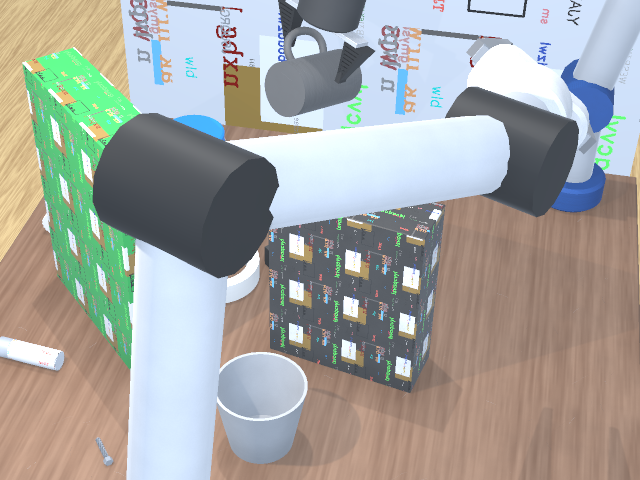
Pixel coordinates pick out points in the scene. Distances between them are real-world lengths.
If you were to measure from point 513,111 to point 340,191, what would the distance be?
0.157 metres

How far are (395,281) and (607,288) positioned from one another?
13.30 inches

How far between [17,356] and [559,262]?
625 millimetres

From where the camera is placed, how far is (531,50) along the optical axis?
5.143ft

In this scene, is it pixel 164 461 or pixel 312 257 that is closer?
pixel 164 461

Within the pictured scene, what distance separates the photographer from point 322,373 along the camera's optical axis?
120.4 centimetres

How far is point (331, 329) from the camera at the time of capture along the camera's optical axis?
117.5 centimetres

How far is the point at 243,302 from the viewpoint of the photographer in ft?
4.228

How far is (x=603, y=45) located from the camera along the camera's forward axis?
4.265 ft

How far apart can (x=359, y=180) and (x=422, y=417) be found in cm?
56.2

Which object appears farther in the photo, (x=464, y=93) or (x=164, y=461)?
(x=464, y=93)

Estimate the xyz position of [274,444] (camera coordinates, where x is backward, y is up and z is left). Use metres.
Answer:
(-1.086, -0.193, 0.043)

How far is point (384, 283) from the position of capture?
1.108m

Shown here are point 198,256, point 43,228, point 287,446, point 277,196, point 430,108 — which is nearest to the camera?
point 198,256

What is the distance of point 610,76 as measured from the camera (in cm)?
132.3

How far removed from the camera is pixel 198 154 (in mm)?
576

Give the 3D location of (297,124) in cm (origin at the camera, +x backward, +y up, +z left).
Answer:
(-171.9, 17.3, 3.4)
